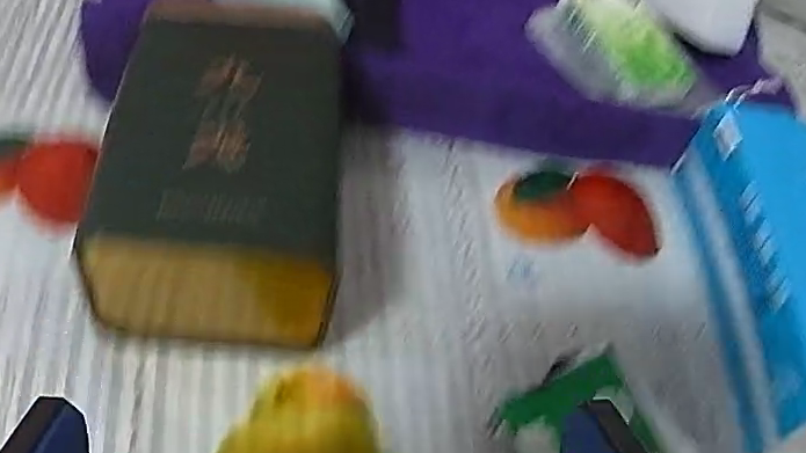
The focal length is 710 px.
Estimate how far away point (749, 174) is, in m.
0.265
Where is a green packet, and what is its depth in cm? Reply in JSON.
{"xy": [550, 403], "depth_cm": 23.5}
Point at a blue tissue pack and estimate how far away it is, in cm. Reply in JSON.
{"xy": [801, 272], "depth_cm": 23.3}
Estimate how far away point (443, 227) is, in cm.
29.6
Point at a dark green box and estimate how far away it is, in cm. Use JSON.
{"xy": [215, 172], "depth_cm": 21.7}
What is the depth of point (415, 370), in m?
0.254
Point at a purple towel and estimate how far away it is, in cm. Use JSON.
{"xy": [474, 16], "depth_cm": 38.6}
